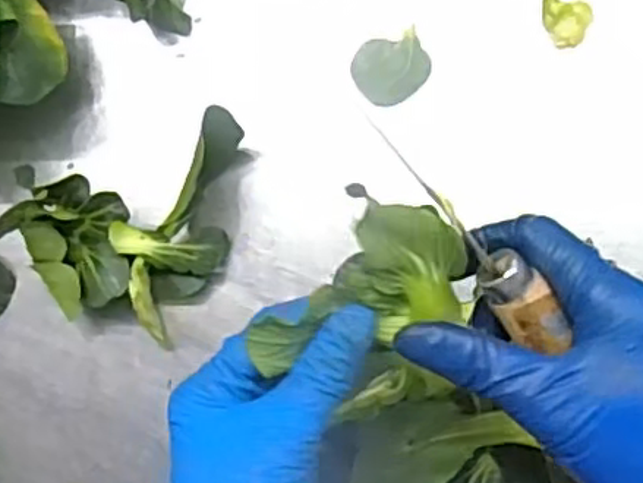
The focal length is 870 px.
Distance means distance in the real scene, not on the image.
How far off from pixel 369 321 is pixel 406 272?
0.021 metres

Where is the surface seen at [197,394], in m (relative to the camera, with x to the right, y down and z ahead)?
(-0.044, 0.055, 0.308)

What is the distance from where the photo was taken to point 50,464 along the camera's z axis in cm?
46.3

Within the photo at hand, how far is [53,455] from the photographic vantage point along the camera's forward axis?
0.463 meters

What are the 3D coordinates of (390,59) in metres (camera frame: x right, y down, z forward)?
(0.035, -0.093, 0.444)

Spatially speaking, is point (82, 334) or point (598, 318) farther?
point (82, 334)

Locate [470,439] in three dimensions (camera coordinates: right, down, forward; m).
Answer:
(0.070, 0.093, 0.402)

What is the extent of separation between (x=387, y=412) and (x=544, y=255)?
0.492ft

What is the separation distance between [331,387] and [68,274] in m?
0.206

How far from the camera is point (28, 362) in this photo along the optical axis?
0.470 metres

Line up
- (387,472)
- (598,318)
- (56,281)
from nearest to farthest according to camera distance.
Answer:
(598,318) → (387,472) → (56,281)

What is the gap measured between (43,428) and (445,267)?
26.7 centimetres

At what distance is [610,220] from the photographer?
16.91 inches

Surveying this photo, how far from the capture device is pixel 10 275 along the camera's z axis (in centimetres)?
47.3

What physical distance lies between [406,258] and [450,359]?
0.040m

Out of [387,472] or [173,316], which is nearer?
[387,472]

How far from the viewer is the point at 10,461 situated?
1.549ft

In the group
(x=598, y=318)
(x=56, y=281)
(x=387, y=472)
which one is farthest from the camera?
(x=56, y=281)

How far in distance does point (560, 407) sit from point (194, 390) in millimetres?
127

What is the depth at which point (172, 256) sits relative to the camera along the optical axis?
44.2cm

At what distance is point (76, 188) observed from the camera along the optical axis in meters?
0.437

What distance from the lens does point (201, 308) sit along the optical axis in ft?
1.528

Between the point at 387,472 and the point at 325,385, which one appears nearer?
the point at 325,385
